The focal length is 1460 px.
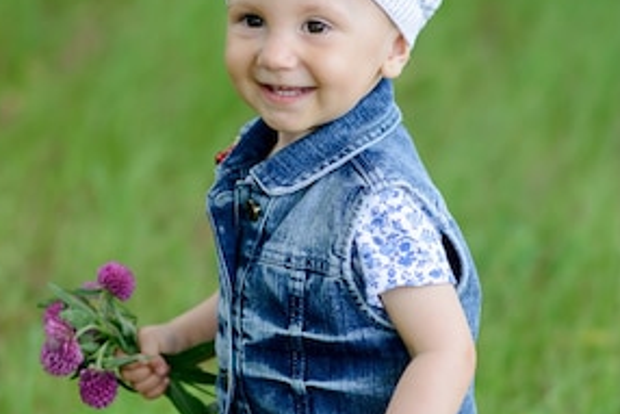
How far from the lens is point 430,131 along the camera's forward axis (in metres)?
4.49

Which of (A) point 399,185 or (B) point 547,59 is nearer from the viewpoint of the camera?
(A) point 399,185

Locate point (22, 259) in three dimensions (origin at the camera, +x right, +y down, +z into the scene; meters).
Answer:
(-0.75, 0.14, 3.77)

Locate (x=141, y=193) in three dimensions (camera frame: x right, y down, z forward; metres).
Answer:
(-0.47, -0.04, 4.05)

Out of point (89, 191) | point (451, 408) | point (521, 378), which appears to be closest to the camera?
point (451, 408)

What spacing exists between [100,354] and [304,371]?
1.04 ft

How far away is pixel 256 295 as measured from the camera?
1.91 meters

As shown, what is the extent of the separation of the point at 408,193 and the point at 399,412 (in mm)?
282

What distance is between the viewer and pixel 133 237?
379 centimetres

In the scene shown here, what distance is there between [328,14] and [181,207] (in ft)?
7.44

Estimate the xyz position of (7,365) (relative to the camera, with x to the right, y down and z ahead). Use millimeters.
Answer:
(-677, 354, 3241)

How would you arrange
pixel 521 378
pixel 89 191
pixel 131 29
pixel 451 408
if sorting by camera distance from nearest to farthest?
pixel 451 408 → pixel 521 378 → pixel 89 191 → pixel 131 29

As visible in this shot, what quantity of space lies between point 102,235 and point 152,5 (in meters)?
1.47

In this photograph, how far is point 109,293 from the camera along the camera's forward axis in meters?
2.10

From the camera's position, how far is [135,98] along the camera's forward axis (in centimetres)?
449

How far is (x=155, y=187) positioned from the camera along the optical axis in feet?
13.5

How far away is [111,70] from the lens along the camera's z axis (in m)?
4.60

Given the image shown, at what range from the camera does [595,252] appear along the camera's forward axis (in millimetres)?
3778

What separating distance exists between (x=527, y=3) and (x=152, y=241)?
7.09 ft

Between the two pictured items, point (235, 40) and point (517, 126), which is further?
point (517, 126)

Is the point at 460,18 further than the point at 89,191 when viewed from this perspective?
Yes

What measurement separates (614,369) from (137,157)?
1.56 m

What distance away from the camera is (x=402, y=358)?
187 centimetres
